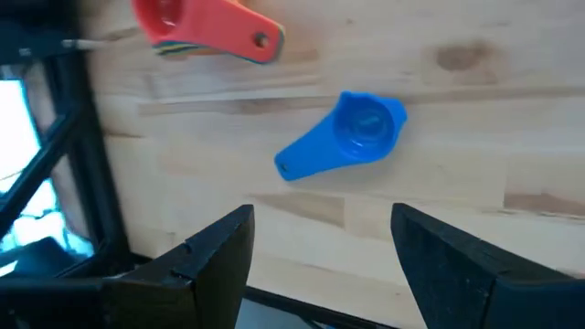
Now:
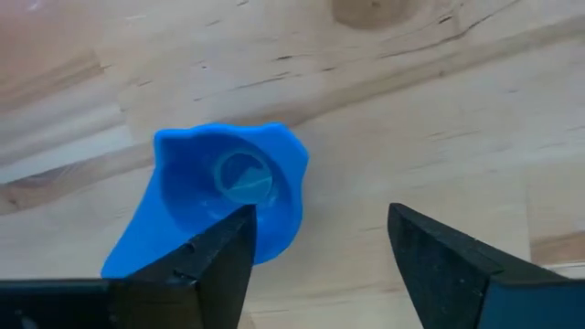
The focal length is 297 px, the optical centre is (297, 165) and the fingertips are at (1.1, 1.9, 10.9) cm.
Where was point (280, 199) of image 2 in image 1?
[386, 135]
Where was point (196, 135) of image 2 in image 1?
[360, 97]
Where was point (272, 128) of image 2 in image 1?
[396, 102]
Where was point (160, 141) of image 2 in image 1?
[342, 96]
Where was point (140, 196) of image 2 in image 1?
[316, 122]
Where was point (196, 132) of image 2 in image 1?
[361, 95]
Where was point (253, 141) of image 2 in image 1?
[386, 106]
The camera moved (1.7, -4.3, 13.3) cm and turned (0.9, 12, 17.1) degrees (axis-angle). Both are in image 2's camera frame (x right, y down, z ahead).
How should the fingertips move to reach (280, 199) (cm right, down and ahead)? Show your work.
Same point in image 1: (386, 135)
Lens distortion: small
Corrected for the turn = (386, 135) rotated by (-0.9, -12, -17.1) degrees = (311, 126)
Shift in y = 126 - 199 = -73 px
Pixels from centre = 126 - 165 = -39 px
Depth = (focal length · move down - pixels from centre · move ahead) / shift = (297 · (-4.3) - (-39) · 13.3) / (-73) = (-1277.1 - (-518.7)) / (-73) = -758.4 / (-73) = 10.4 cm
Right of the camera = (x - centre x) · depth / focal length = (280 - 297) · 10.4 / 297 = -0.6 cm
Down from the camera = (y - centre y) · depth / focal length = (199 - 165) · 10.4 / 297 = 1.2 cm
Offset = (right, down, depth) - fingertips = (-0.6, 1.2, 10.4) - (1.1, 1.9, 10.9) = (-1.7, -0.7, -0.5) cm
Is that point where the fingertips would close? yes
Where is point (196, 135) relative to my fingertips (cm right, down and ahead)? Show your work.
Same point in image 1: (360, 97)
Lens distortion: small
Corrected for the turn = (360, 97) rotated by (-0.9, -12, -17.1) degrees = (276, 97)
Shift in x = 276 - 196 = 80 px
Pixels from centre = 276 - 297 = -21 px
Depth = (focal length · move right - pixels from centre · move ahead) / shift = (297 · 1.7 - (-21) · 13.3) / 80 = (504.9 - (-279.3)) / 80 = 784.2 / 80 = 9.8 cm
Right of the camera = (x - centre x) · depth / focal length = (196 - 297) · 9.8 / 297 = -3.3 cm
Down from the camera = (y - centre y) · depth / focal length = (135 - 165) · 9.8 / 297 = -1.0 cm
Offset = (right, down, depth) - fingertips = (-3.3, -1.0, 9.8) - (1.1, 1.9, 10.9) = (-4.4, -2.9, -1.1) cm
Is that point where the fingertips would close? no
